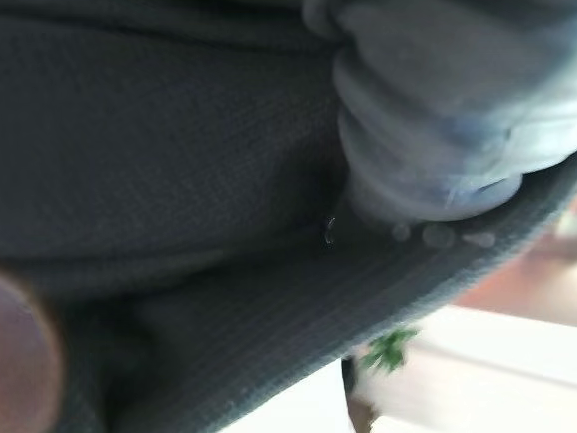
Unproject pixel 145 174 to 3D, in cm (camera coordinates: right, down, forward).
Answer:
(-3.2, -0.9, 7.1)

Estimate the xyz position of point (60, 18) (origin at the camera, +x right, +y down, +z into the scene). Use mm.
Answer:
(-45, -39, 64)

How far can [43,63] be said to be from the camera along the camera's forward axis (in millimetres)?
64

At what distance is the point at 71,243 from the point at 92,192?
0.012 metres

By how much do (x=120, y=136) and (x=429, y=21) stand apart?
0.207 feet

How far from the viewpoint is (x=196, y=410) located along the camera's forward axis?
0.223 ft

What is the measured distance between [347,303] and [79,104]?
0.230 feet

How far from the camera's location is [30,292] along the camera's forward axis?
0.231ft

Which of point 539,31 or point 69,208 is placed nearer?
point 539,31

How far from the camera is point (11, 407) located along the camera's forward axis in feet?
0.215

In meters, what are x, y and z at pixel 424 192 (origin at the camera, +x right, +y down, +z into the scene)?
(0.029, -0.005, 0.067)

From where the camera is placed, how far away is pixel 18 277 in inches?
2.74

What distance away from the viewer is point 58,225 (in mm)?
68

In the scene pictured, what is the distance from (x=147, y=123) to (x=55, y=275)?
40mm

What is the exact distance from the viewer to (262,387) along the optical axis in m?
0.068

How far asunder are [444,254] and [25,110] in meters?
0.091

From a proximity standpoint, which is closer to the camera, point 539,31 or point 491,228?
point 539,31

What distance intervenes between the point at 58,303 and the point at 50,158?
3.2cm

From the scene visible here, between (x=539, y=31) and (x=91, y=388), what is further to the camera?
(x=91, y=388)

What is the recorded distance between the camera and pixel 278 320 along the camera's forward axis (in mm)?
71

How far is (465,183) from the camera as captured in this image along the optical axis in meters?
0.063
